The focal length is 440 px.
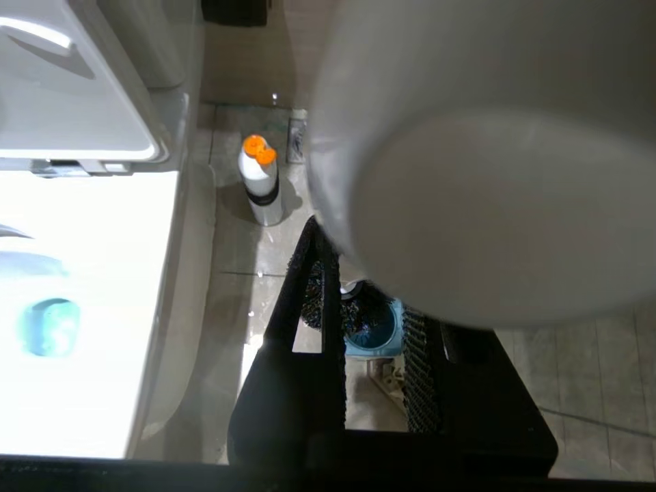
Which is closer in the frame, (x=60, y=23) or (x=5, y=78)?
(x=60, y=23)

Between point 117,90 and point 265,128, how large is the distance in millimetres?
615

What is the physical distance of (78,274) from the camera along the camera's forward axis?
0.436 m

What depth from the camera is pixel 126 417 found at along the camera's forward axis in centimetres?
41.1

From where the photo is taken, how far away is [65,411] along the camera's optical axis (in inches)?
21.62

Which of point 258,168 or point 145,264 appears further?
point 258,168

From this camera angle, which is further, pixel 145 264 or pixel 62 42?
pixel 145 264

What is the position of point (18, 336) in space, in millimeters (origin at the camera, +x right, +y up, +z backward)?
(-415, -121, -584)

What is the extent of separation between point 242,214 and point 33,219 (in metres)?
0.471

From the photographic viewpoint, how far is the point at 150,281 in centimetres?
44.0

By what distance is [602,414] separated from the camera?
81.8 cm

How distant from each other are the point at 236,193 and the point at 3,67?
59.1 cm

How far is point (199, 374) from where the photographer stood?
0.823 m

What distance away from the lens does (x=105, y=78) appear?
13.17 inches

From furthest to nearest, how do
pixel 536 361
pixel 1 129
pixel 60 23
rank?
pixel 536 361, pixel 1 129, pixel 60 23

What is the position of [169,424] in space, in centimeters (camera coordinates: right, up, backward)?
(-29.1, -32.5, -80.3)

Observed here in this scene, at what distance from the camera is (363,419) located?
81.0 cm

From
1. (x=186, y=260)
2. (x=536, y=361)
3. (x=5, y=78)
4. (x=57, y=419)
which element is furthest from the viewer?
(x=536, y=361)

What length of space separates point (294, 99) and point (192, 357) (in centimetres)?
54.8

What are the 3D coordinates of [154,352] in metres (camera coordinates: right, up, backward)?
(-0.172, -0.105, -0.436)

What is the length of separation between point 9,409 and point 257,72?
0.658 meters

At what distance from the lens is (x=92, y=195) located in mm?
456

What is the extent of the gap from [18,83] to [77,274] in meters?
0.184
